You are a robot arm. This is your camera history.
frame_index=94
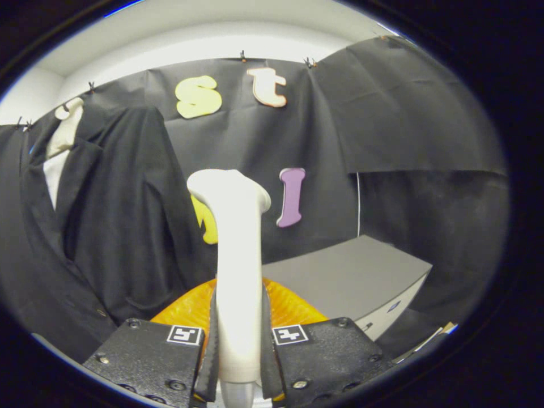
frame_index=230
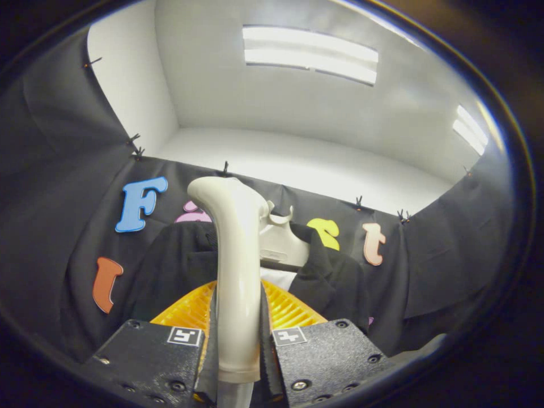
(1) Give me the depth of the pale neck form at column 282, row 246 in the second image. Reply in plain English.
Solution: Roughly 30.9 cm from the viewpoint.
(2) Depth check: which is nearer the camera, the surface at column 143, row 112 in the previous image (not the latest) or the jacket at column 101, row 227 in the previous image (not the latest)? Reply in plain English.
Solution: The jacket at column 101, row 227 in the previous image (not the latest) is the nearer one.
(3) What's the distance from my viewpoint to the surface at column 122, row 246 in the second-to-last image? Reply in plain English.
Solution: The camera is 19.8 cm from the surface at column 122, row 246 in the second-to-last image.
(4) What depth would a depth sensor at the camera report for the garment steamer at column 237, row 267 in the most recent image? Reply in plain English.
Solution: I'd say 11.0 cm.
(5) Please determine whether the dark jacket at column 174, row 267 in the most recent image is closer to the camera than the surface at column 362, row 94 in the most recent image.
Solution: Yep.
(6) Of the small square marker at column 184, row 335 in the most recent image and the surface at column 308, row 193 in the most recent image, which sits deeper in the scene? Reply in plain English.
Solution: The surface at column 308, row 193 in the most recent image is deeper.
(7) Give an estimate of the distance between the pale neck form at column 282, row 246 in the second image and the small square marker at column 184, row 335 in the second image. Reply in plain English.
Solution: Just about 26.5 cm.
